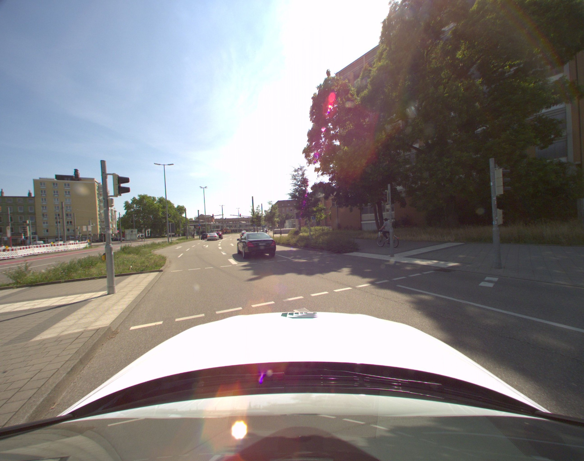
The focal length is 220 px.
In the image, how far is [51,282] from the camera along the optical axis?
7496mm

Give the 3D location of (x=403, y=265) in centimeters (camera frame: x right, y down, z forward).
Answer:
(411, 138, 837)

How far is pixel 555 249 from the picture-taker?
28.5ft

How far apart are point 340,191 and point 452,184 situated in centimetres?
1278

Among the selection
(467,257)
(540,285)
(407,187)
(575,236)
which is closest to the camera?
(540,285)

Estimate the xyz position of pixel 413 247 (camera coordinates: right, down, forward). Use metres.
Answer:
(6.92, 1.04, 12.84)

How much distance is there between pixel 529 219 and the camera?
1731 cm

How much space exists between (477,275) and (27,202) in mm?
118173

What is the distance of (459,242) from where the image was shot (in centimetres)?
1276

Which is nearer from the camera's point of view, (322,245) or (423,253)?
(423,253)

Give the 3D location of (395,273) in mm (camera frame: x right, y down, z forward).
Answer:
(3185, 1403, 7011)

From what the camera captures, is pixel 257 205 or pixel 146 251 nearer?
pixel 146 251

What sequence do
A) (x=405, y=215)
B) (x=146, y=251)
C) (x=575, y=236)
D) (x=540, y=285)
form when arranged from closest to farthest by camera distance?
(x=540, y=285) < (x=575, y=236) < (x=146, y=251) < (x=405, y=215)

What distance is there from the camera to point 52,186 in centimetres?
7732

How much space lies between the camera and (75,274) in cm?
801

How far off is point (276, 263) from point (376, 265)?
4.42 m

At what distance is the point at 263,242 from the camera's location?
1184cm

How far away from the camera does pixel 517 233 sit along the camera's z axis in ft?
38.1

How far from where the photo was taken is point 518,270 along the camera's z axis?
21.4 ft

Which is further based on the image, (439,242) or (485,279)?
(439,242)

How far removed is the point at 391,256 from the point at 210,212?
52632 millimetres

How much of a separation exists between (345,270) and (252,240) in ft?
18.6

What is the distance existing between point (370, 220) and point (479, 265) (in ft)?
94.4
